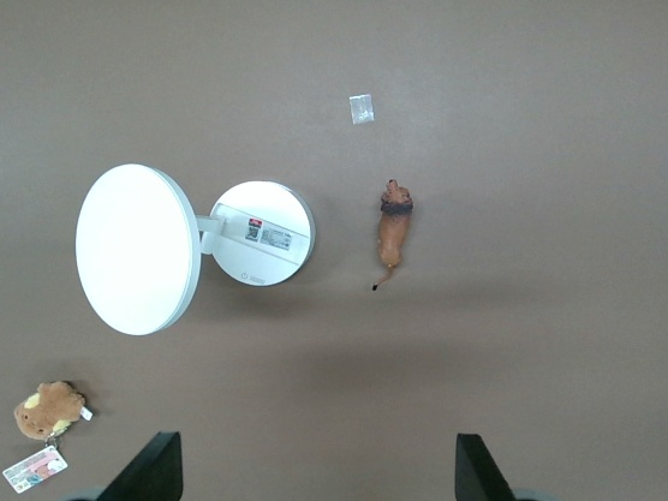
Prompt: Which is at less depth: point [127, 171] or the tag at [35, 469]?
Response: Point [127, 171]

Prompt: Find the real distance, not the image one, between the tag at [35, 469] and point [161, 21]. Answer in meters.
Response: 0.599 m

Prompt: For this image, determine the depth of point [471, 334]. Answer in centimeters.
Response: 54.6 cm

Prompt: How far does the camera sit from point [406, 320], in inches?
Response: 21.8 in

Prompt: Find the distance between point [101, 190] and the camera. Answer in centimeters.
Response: 33.2 cm

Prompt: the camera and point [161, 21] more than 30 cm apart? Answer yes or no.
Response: Yes

